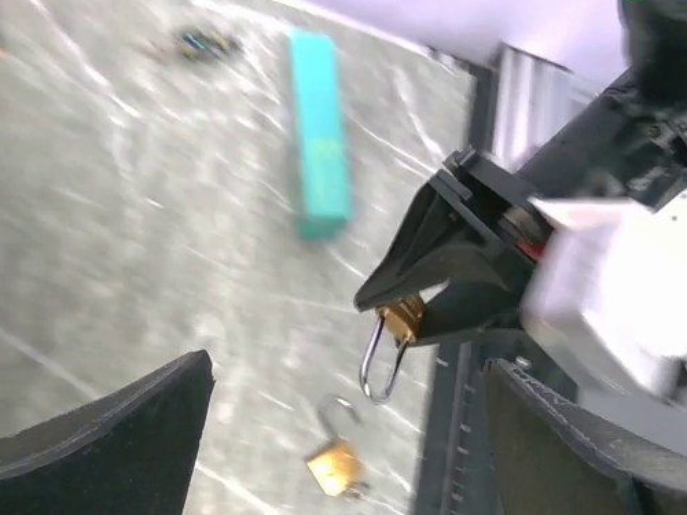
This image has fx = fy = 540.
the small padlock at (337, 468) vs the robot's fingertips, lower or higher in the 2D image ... lower
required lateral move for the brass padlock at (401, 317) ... right
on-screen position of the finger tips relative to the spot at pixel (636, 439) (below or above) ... above
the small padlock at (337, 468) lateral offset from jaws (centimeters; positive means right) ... -2
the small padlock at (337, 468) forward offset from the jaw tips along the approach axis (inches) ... 4
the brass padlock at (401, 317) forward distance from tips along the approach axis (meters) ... 0.10
